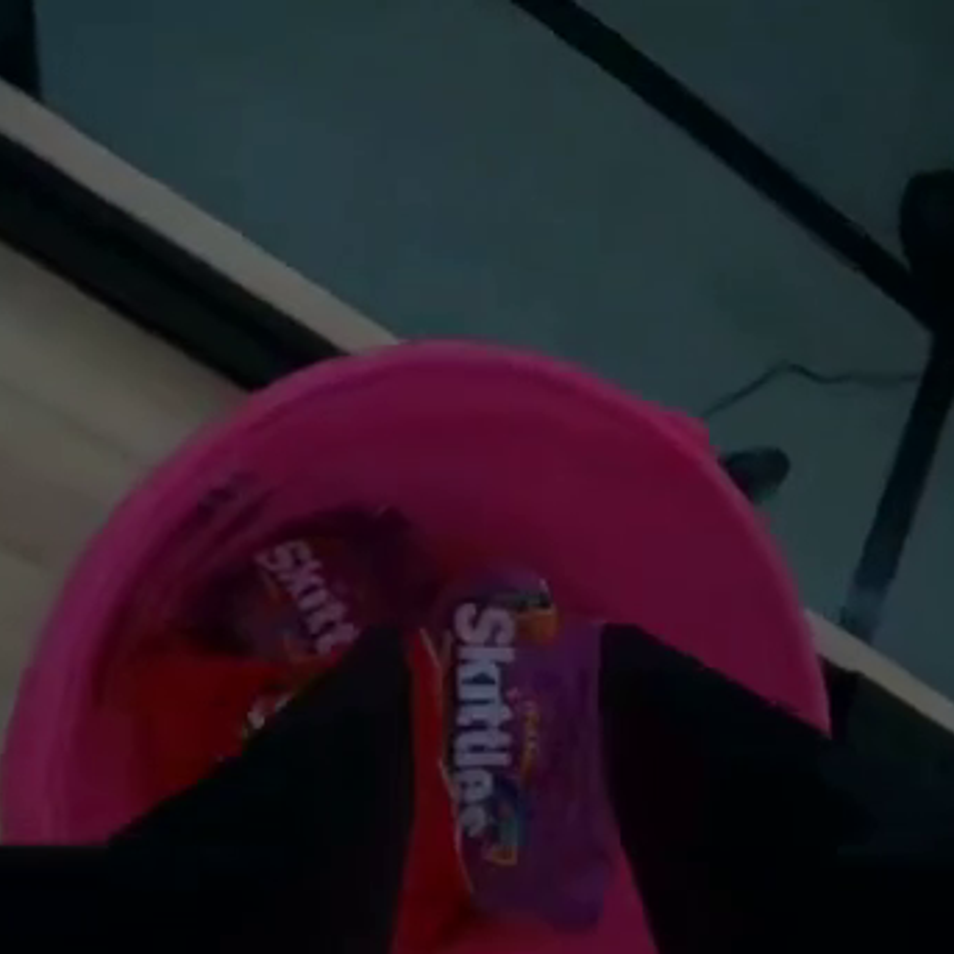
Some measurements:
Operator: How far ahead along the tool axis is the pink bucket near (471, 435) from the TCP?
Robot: In the pointing direction, the distance still to close between the jaws and the pink bucket near (471, 435) is 89 mm.
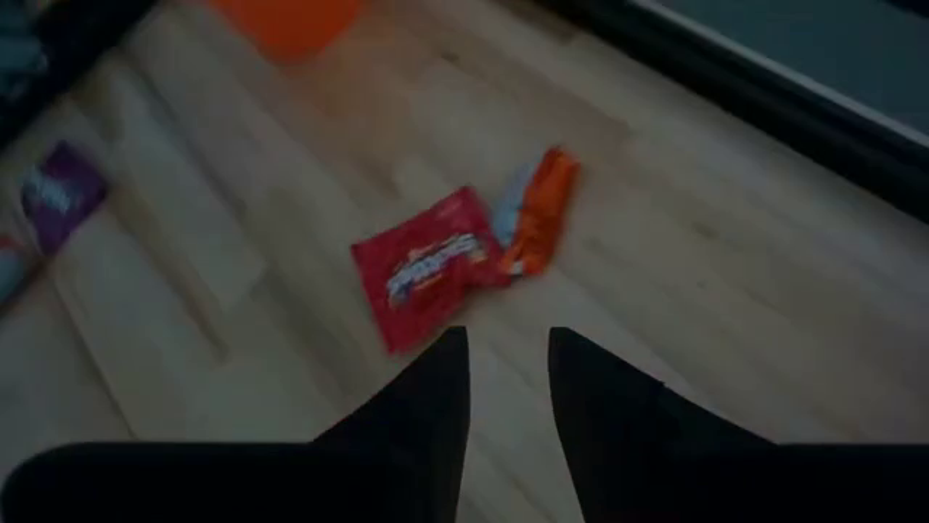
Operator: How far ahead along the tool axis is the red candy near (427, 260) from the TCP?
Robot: In the pointing direction, the distance still to close between the jaws and the red candy near (427, 260) is 161 mm.
